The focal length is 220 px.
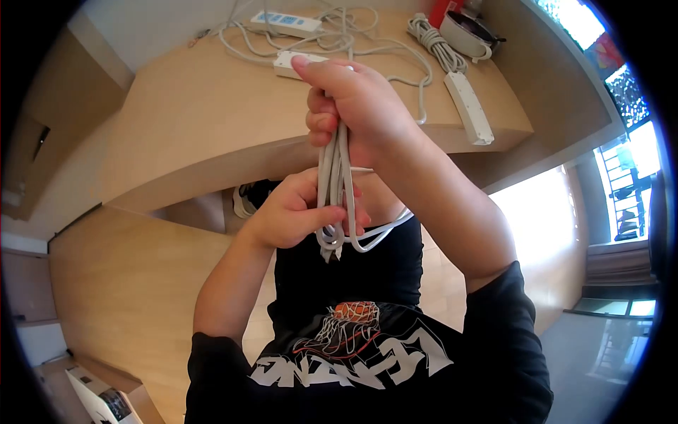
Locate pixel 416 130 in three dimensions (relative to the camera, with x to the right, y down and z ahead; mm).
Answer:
(67, -76, 153)

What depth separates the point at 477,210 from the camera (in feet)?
0.587

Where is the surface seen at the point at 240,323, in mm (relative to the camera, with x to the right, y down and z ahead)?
(-141, 150, 288)

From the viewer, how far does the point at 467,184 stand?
7.18 inches

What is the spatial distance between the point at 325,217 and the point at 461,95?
0.389 meters

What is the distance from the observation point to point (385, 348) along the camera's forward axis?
0.234m

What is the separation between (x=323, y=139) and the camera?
0.571 ft

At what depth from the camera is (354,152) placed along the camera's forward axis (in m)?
0.185

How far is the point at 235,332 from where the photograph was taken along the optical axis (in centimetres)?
27.9

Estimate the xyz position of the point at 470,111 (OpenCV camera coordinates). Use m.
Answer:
(0.273, -0.227, 0.324)

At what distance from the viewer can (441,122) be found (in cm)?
35.2

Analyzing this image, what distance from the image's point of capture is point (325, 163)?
202 mm

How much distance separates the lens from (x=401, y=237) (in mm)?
425
